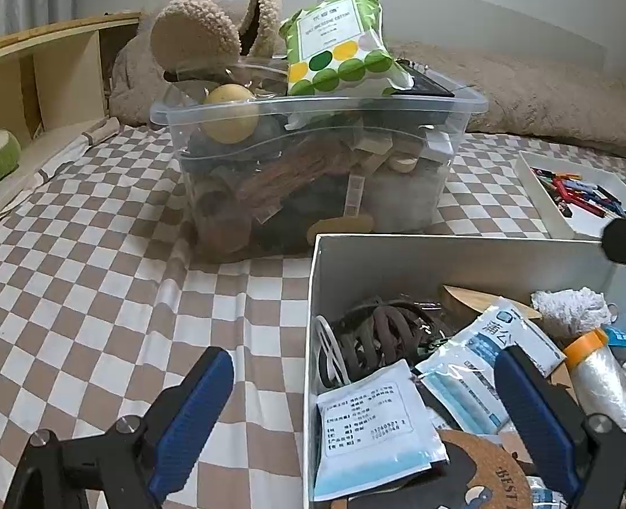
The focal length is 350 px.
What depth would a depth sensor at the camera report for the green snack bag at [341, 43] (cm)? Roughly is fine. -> Roughly 29 centimetres
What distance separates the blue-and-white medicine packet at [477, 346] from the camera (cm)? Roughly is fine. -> Roughly 20 centimetres
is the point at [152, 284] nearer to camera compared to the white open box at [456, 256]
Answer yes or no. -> No
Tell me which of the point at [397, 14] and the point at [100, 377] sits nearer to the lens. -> The point at [100, 377]
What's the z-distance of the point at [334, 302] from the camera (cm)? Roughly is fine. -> Roughly 29 centimetres
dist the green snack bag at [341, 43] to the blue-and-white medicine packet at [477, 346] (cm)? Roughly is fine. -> Roughly 29 centimetres
